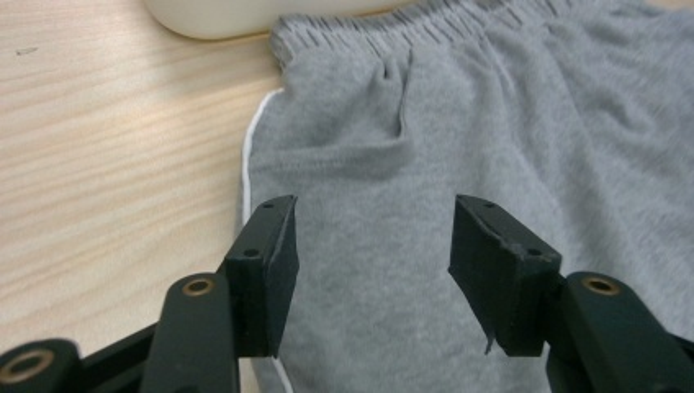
Between the grey shorts at <459, 140> and the surface at <457, 272>, the one closer to the camera is the surface at <457, 272>.
Relative to the camera, the white tub at <213, 17> sits at a depth of 18.1 centimeters.
Relative to the surface at <346, 167>, the surface at <608, 146> is further back by 5.1 centimeters.
The straight-line distance between the white tub at <213, 17> and the grey shorts at <459, 140> is 14.2 centimeters.
In camera coordinates, the surface at <351, 228> has a depth of 15.7 centimeters.
